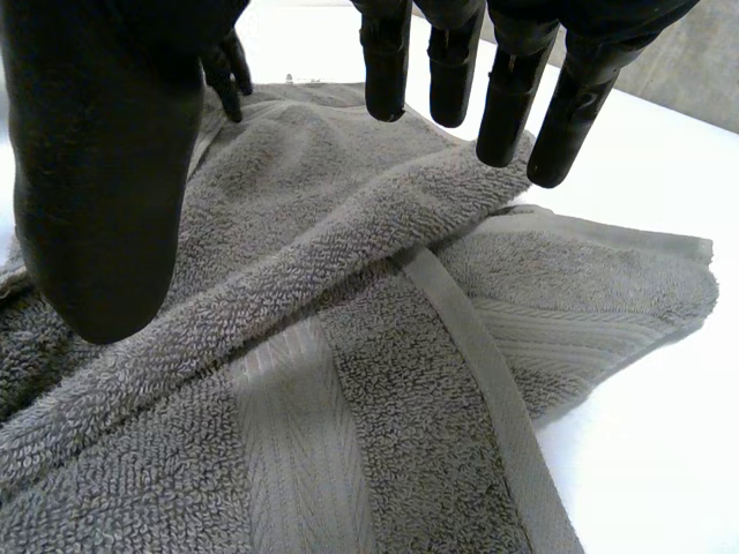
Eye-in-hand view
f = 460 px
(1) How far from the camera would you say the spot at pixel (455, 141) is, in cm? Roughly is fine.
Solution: 41 cm.
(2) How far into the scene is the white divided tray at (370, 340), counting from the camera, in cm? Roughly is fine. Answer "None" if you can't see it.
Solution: None
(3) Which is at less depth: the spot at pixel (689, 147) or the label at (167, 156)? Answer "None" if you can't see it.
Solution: None
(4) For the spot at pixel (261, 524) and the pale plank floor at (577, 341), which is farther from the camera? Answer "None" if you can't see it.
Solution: None
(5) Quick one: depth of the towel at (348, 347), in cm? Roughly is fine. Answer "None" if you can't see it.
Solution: 19 cm.
